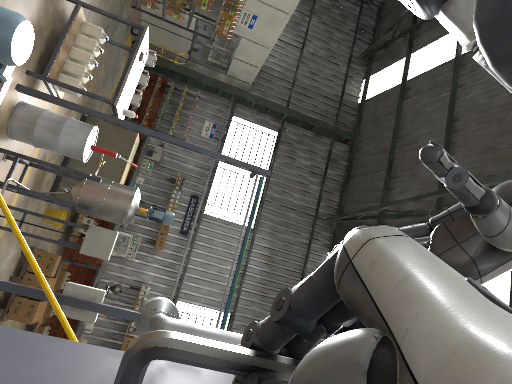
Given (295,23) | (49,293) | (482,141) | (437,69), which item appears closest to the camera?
(49,293)

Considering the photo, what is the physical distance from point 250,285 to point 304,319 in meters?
8.510

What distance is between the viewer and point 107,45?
579.9 centimetres

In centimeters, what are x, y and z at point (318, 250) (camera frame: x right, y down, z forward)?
(155.1, 145.1, 903.0)

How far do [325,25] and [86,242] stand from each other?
917.2 centimetres

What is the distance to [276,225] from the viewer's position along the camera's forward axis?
346.53 inches

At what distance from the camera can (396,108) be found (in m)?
8.664

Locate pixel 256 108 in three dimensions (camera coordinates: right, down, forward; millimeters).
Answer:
(12, -2084, 9084)

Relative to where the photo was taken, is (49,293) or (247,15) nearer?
(49,293)

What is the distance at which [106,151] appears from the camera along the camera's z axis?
3927mm

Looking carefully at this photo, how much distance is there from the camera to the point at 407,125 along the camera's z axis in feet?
26.799

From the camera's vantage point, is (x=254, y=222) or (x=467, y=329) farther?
(x=254, y=222)

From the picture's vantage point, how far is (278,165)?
9105 millimetres

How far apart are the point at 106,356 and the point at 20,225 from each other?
4.279m

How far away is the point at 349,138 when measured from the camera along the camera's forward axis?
9.274 metres

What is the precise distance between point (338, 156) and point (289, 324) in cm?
982.2

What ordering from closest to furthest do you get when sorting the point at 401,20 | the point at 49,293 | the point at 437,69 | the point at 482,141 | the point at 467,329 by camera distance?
the point at 467,329, the point at 49,293, the point at 482,141, the point at 437,69, the point at 401,20

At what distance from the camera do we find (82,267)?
7.404 meters

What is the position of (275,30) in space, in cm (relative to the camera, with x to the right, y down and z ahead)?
(36.4, -301.6, 679.7)

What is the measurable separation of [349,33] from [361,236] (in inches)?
458.15

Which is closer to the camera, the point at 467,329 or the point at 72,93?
the point at 467,329

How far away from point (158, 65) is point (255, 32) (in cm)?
253.8

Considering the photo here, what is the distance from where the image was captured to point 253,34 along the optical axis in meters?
7.059
